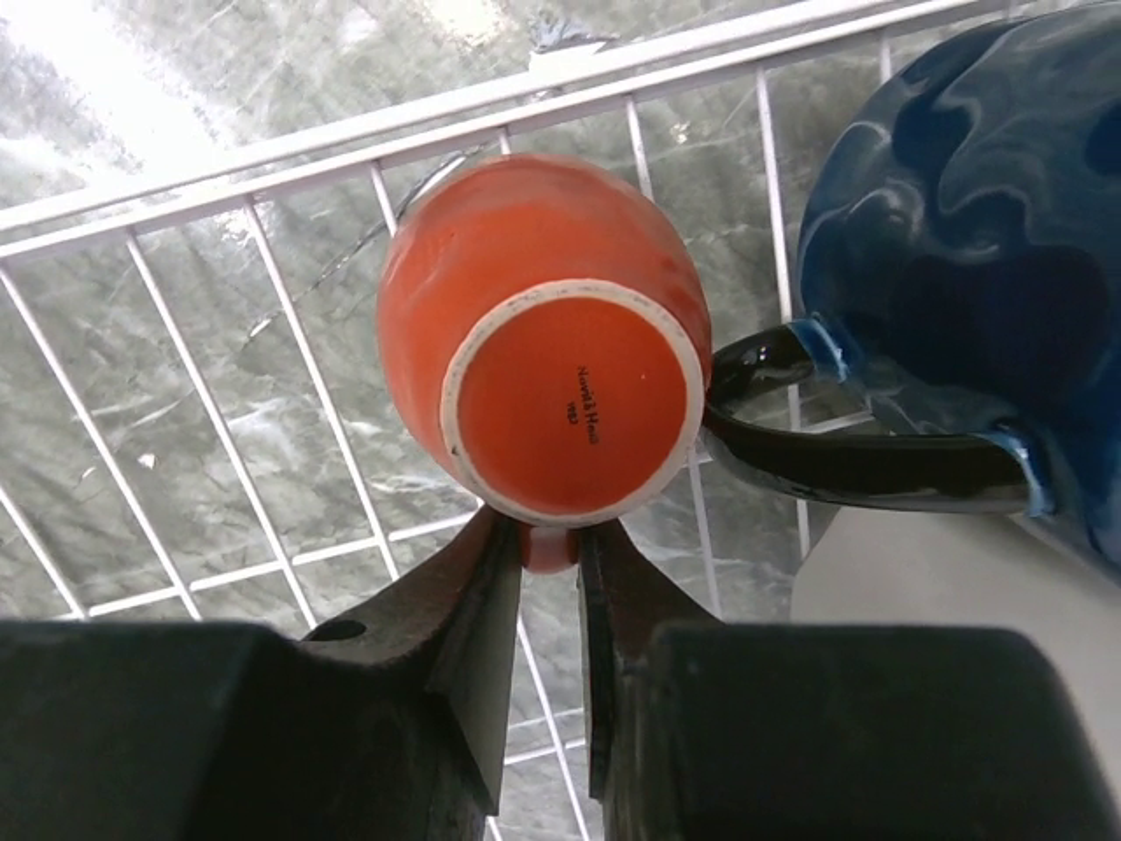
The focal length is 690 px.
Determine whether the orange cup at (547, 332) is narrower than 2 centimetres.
No.
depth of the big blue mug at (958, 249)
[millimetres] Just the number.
103
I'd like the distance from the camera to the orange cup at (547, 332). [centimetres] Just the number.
9.2
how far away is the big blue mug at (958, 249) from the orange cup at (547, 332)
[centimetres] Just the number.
6.4
